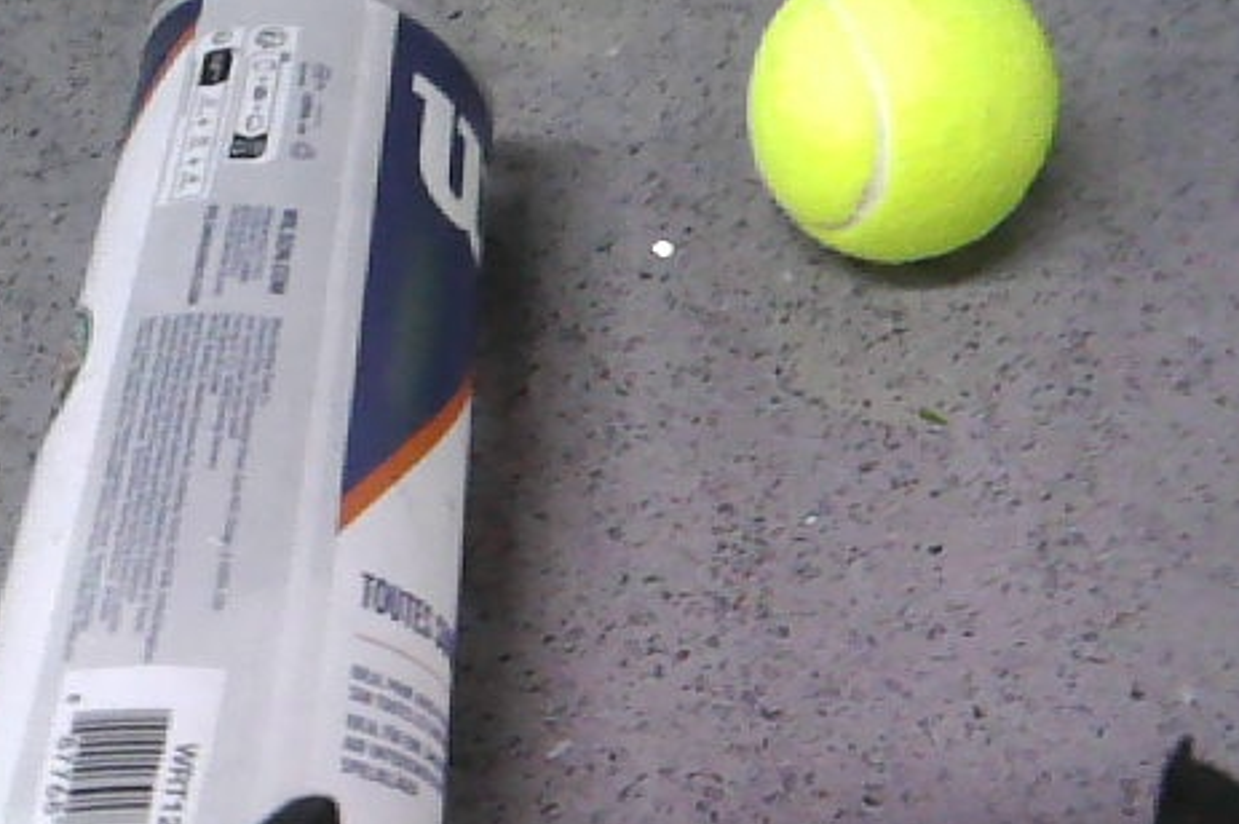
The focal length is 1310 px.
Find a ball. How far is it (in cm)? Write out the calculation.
Position in the image: (903, 103)
Opposite edges: (747, 103), (1058, 103)
Size in pixels = 1058 - 747 = 311 px
Actual size ≈ 6.6 cm
Depth = focal length * actual size / size in pixels = 1310 * 6.6 / 311 = 27.8 cm
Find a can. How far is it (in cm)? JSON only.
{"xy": [226, 638], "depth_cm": 19.7}
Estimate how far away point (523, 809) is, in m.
0.251
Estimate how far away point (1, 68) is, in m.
0.371
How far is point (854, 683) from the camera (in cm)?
25.7
